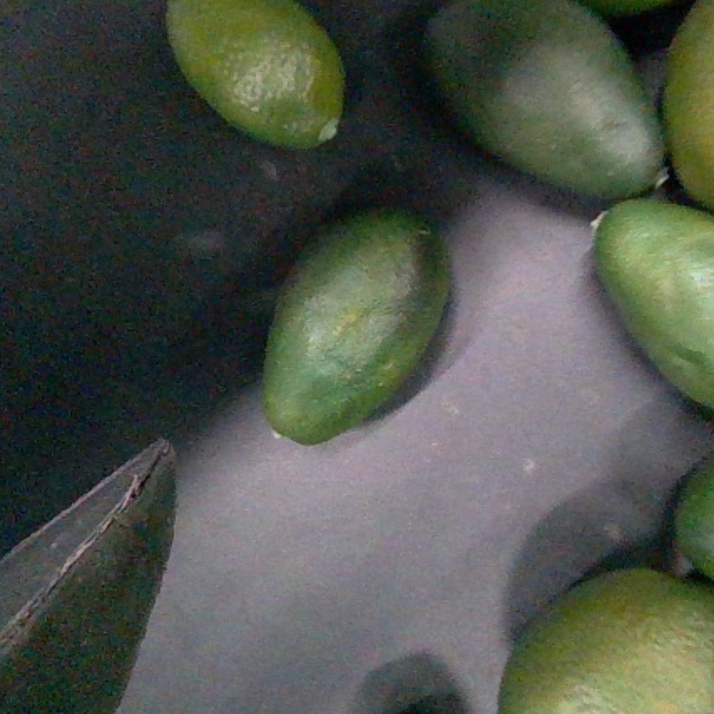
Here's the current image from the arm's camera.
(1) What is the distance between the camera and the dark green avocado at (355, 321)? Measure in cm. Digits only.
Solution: 22.5
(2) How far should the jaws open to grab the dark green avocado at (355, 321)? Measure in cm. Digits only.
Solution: 5.7
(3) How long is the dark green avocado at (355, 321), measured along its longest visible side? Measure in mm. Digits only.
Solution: 92
